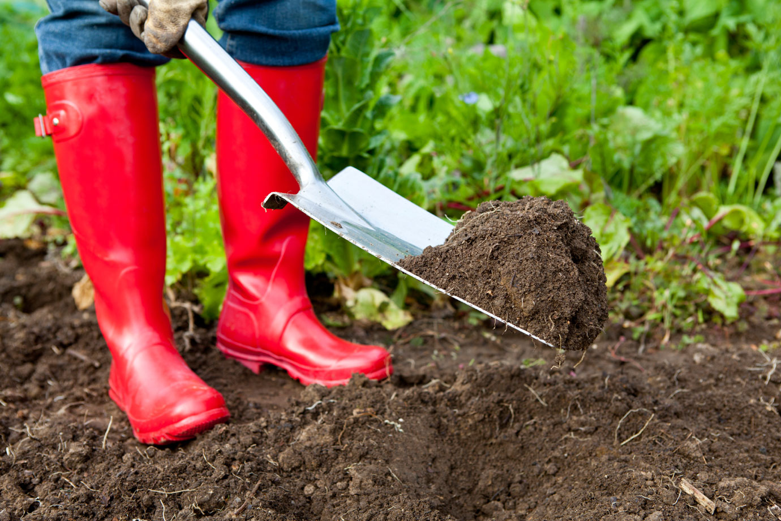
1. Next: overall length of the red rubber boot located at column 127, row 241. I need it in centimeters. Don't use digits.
Forty-one centimetres
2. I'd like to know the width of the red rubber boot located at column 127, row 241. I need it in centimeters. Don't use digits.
Nine centimetres
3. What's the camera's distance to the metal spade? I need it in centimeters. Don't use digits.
Ninety centimetres
